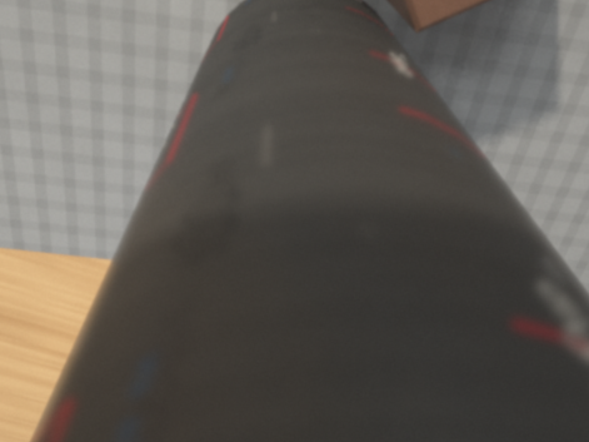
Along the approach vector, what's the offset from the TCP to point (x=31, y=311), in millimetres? Looks like 60 millimetres.
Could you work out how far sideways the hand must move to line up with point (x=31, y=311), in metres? Just about 0.086 metres to the left.
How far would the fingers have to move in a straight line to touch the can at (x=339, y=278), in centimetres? roughly 9.8 centimetres
